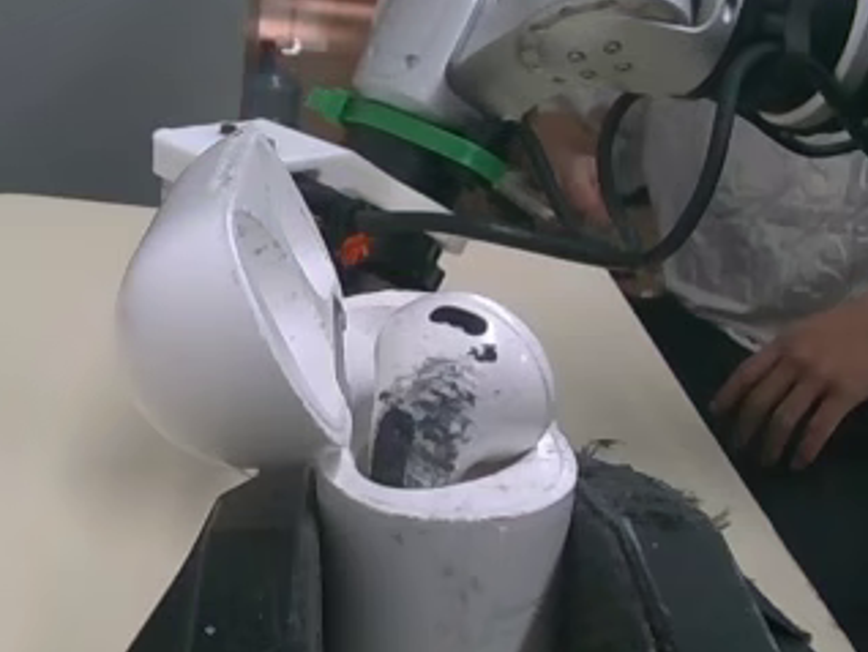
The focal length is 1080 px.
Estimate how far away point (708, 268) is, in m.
0.930
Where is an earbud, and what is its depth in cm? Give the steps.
Location: (465, 375)
Endpoints: (459, 295), (459, 481)
Span in the image = 481 - 295 = 186 px
Physical span: about 1.5 cm
Distance from the camera = focal length * physical span / span in the image = 1080 * 1.5 / 186 = 8.7 cm
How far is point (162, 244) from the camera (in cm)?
8.9
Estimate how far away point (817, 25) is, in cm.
34.7
